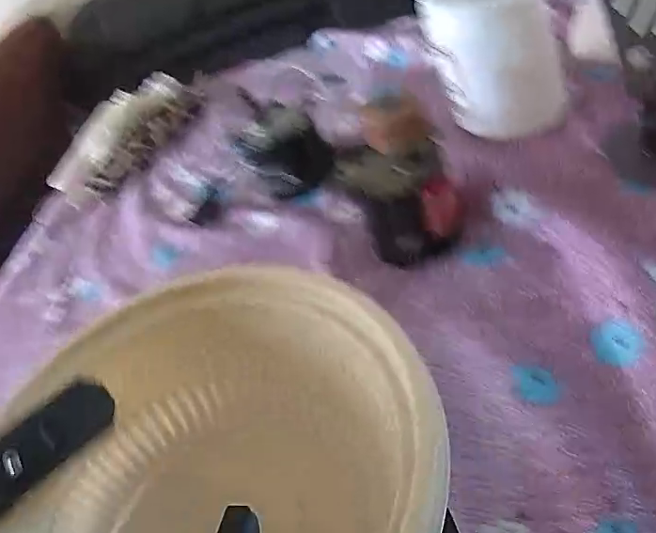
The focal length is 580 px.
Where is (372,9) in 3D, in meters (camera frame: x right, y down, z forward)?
(0.104, -0.627, 1.300)

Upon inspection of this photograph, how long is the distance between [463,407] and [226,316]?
0.435ft

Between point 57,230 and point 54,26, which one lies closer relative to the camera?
point 57,230

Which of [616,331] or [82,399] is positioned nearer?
[82,399]

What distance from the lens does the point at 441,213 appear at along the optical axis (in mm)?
320

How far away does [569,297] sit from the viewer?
0.276 meters

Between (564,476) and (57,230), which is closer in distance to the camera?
(564,476)

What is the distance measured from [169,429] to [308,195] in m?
0.278

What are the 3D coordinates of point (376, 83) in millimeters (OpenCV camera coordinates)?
(44, -171, 516)

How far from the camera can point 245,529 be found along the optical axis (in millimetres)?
103

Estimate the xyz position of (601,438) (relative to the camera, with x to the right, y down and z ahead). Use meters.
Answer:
(0.118, 0.069, 0.218)

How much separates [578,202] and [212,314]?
9.08 inches

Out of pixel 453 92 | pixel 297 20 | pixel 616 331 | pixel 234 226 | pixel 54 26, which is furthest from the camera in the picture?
pixel 54 26

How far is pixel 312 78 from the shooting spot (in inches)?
22.87

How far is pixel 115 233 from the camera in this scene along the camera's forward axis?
20.93 inches

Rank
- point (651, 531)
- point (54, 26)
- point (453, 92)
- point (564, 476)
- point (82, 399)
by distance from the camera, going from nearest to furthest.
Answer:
point (82, 399) < point (651, 531) < point (564, 476) < point (453, 92) < point (54, 26)

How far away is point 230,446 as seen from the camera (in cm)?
17.4

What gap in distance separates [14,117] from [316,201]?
4.890 feet

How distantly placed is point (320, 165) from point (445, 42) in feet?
0.434

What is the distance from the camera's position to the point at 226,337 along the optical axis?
0.180 metres

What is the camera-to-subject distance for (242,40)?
1.442m

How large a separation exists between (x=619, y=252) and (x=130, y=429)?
0.240 m

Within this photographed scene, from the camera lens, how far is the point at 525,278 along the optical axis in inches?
11.60
